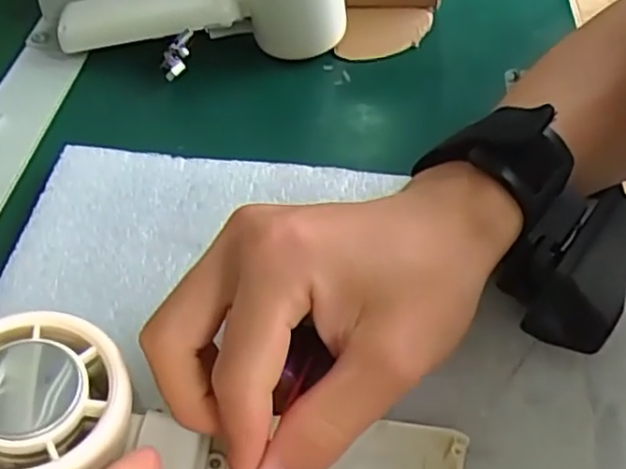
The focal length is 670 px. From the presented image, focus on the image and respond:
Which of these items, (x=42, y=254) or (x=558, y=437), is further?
(x=42, y=254)

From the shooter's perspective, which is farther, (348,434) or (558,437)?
(558,437)

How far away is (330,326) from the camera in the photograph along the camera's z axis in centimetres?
19.9

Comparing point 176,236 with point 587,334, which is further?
point 176,236

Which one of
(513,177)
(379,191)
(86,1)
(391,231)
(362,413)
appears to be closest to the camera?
(362,413)

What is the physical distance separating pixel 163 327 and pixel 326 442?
5.8 cm

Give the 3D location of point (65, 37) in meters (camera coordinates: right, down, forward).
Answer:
(-0.145, -0.115, 0.382)

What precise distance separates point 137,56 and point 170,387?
24.2 cm

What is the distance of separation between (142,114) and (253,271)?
22.6 centimetres

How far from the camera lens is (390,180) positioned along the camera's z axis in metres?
0.320

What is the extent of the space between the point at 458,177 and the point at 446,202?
0.052 feet

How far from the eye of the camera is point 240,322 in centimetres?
18.8

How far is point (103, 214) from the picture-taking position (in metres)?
0.301

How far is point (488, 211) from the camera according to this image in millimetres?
232

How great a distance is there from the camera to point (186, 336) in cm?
19.8

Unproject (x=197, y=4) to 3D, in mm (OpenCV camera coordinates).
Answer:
(-65, -131, 373)

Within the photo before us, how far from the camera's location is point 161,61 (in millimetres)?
383

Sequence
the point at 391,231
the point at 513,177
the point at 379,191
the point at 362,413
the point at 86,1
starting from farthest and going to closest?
the point at 86,1 → the point at 379,191 → the point at 513,177 → the point at 391,231 → the point at 362,413

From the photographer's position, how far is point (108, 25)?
381 millimetres

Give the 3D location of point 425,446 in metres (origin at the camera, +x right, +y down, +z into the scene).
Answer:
(0.038, 0.072, 0.232)

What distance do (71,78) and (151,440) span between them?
0.805 feet

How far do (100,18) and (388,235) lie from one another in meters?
0.263

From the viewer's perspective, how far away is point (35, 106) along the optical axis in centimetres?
36.6
